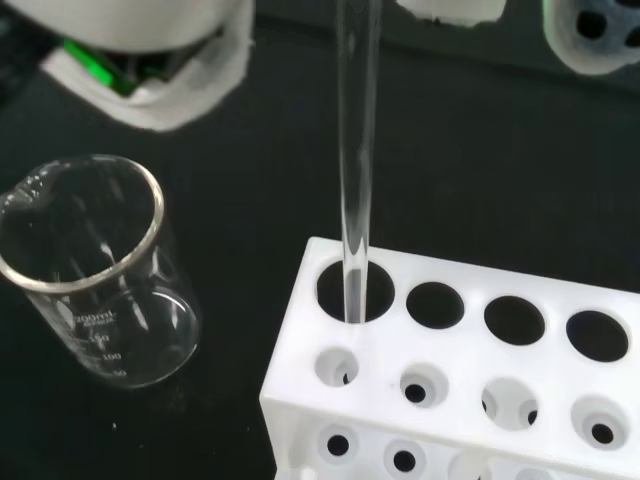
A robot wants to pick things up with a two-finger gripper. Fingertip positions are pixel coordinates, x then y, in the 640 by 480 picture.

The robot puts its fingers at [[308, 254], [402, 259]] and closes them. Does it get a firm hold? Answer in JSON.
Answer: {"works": true}

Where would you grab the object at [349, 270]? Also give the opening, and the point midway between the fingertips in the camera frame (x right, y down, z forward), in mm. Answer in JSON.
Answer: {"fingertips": [[315, 258], [394, 257]], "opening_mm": 31, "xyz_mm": [13, 7, 242]}

